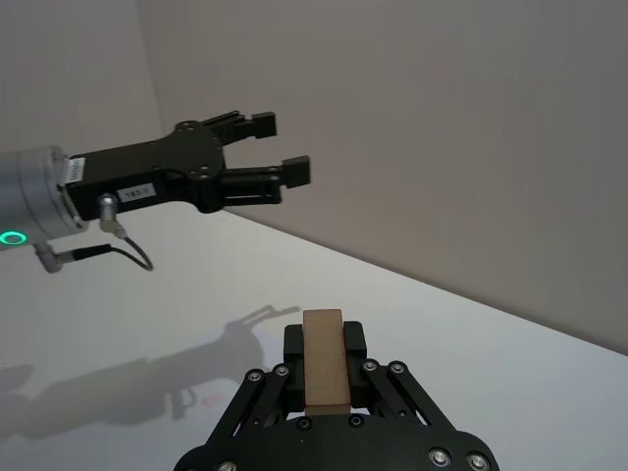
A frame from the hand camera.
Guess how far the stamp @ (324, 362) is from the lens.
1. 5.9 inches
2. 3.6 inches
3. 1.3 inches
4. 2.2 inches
1. 5.9 inches

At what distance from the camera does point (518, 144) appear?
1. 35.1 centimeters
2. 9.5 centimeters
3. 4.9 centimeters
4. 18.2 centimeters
1. 35.1 centimeters

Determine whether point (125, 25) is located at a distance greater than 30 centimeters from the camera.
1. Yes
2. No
1. Yes

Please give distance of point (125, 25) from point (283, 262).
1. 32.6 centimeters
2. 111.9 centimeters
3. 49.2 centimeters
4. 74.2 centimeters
3. 49.2 centimeters

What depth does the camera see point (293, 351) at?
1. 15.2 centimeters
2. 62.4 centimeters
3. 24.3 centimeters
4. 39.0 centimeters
1. 15.2 centimeters

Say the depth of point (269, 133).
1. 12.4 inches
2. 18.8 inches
1. 12.4 inches

